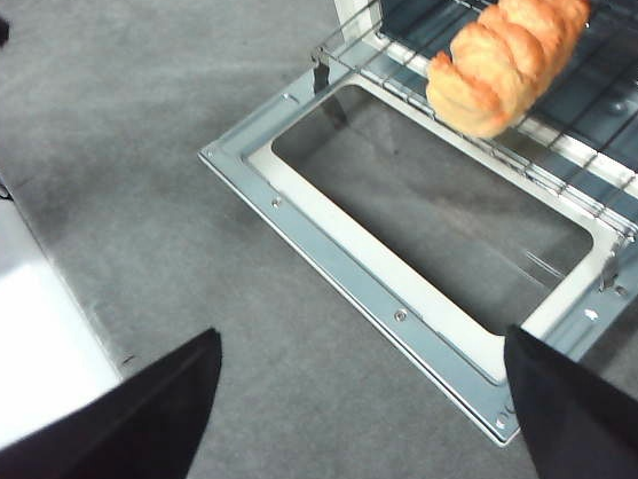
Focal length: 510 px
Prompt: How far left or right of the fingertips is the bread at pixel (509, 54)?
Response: right by 7.9cm

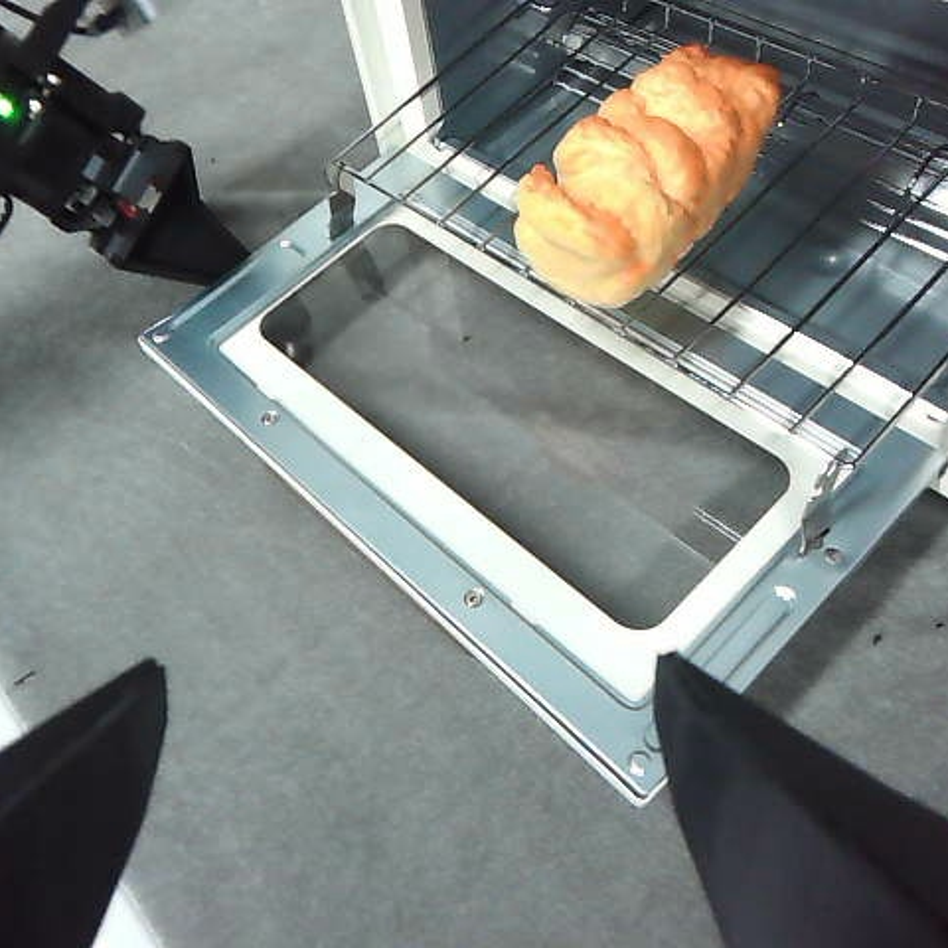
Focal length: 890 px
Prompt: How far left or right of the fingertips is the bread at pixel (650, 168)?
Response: right by 8.0cm

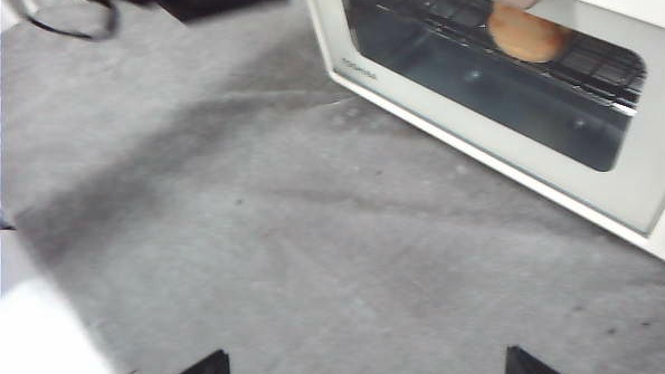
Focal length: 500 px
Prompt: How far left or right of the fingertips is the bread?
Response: right by 10.3cm

